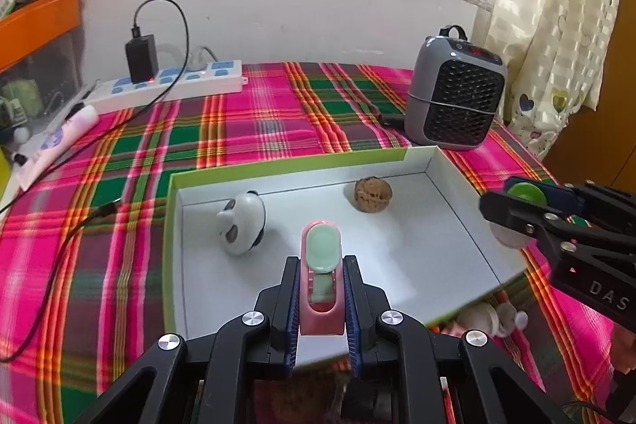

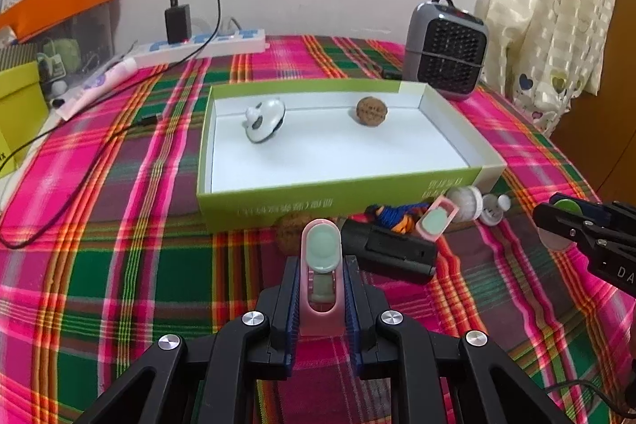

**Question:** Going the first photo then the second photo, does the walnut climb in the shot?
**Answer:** Yes

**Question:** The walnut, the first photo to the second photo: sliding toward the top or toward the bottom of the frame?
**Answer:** Toward the top

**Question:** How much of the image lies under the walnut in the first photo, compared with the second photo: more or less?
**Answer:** Less

